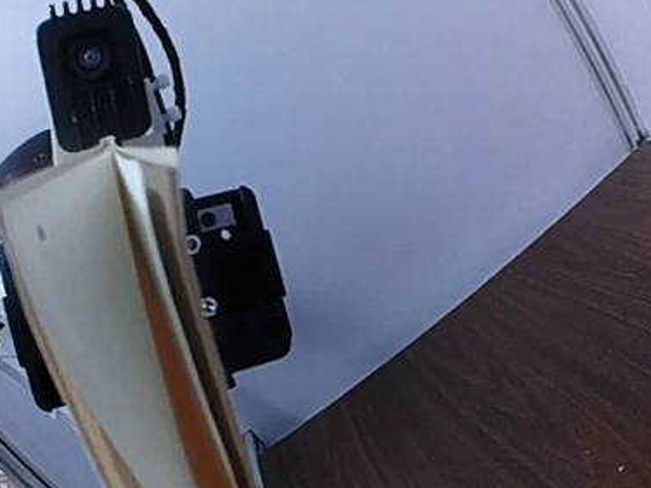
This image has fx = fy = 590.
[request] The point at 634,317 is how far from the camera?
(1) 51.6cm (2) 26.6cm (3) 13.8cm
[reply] 1
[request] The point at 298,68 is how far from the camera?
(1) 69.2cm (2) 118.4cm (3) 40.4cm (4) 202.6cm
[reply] 1
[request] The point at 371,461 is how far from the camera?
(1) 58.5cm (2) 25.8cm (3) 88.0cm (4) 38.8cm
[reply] 1
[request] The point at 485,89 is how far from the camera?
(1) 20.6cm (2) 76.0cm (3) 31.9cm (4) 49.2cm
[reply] 2
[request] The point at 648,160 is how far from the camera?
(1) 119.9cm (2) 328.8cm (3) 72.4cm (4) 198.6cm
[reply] 3
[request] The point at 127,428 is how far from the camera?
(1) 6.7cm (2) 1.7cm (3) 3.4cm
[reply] 1
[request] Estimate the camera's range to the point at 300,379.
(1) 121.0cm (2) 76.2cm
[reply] 2
